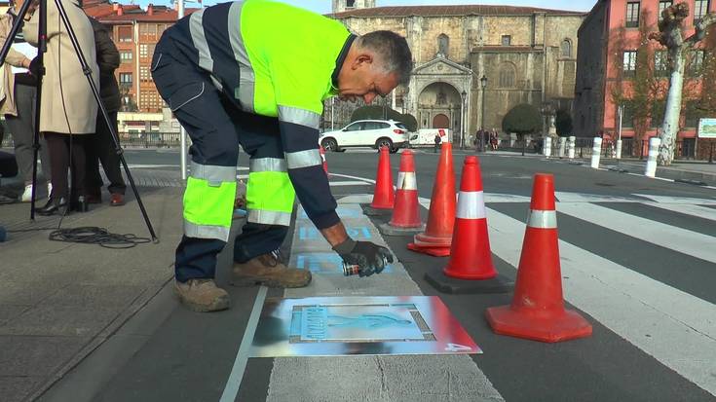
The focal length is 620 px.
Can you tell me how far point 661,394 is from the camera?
93.3 inches

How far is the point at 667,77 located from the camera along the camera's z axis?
35375 mm

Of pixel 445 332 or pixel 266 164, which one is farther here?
pixel 266 164

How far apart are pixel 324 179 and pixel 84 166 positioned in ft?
12.8

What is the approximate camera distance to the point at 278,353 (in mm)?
2764

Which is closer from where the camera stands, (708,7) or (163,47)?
(163,47)

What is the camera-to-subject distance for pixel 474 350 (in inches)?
110

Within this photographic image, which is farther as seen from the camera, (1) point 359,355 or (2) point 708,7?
(2) point 708,7

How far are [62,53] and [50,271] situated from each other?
2654 millimetres

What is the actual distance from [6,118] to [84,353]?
5.10 metres

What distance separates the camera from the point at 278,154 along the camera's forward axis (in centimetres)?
369

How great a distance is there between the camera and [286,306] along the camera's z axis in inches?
137

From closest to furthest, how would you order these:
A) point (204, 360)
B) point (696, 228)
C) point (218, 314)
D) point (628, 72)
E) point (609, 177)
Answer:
point (204, 360)
point (218, 314)
point (696, 228)
point (609, 177)
point (628, 72)

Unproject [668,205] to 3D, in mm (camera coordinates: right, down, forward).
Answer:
(4134, 65, 8227)

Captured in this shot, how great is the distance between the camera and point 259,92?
3217 millimetres

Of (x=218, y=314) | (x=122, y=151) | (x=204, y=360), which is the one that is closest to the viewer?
(x=204, y=360)

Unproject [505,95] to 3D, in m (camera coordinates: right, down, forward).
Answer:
(18.52, -13.25, 77.88)

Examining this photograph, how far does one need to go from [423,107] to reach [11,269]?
76368 mm

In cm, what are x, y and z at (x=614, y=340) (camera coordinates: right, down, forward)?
(123, 67, 298)

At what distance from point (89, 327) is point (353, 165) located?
44.6ft

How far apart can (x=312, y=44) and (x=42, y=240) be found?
3077mm

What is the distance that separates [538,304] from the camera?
10.2ft

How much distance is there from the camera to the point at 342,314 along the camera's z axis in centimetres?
332
